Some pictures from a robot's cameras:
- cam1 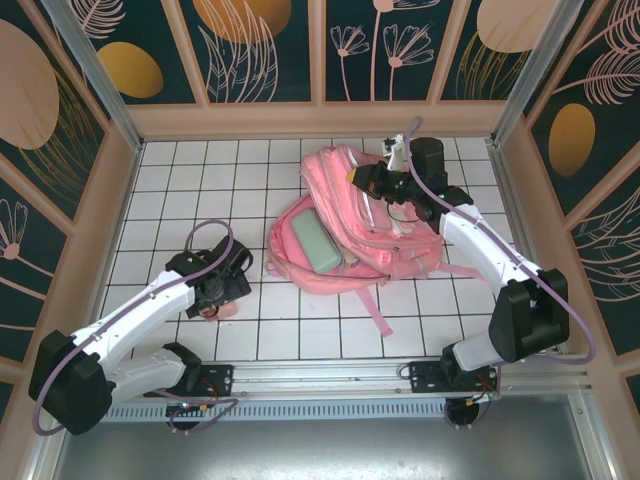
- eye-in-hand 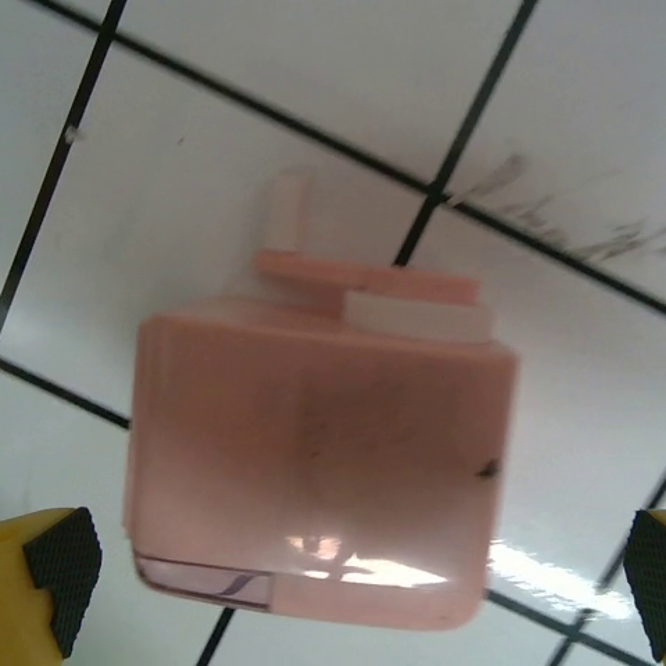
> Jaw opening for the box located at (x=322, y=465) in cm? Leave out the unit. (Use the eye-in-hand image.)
7.4
